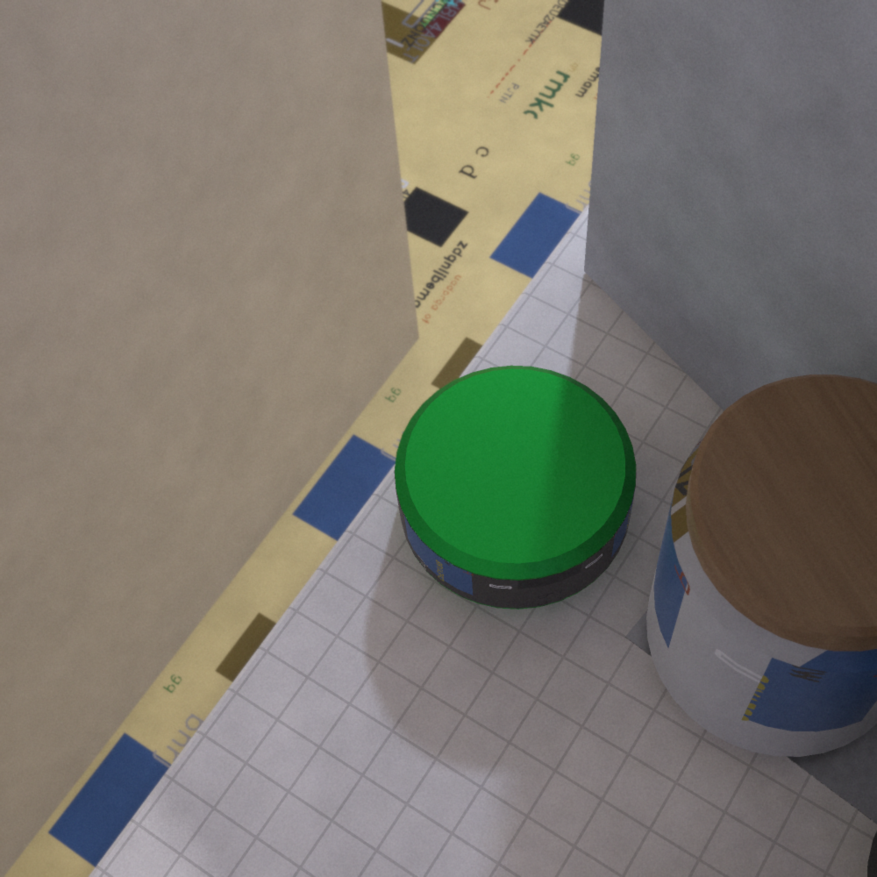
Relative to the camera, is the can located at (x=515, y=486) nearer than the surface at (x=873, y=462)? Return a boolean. False
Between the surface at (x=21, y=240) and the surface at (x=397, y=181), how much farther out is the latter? 372 mm
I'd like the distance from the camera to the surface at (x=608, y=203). 495 mm
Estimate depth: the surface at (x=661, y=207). 463 mm
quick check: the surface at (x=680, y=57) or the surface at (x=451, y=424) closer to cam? The surface at (x=680, y=57)
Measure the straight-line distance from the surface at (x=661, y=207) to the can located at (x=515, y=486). 110 mm
